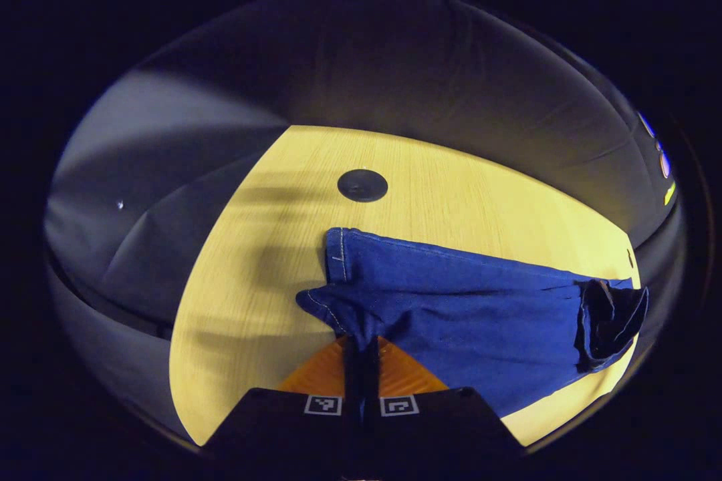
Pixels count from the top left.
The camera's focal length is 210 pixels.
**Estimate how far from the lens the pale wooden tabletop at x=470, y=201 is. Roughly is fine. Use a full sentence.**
From the viewpoint of this photo, the pale wooden tabletop is 0.23 meters away.

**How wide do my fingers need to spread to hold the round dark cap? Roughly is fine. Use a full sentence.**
Measured across, the round dark cap comes to 0.06 meters.

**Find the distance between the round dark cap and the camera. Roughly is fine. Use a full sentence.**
In this image, the depth of the round dark cap is roughly 0.23 meters.

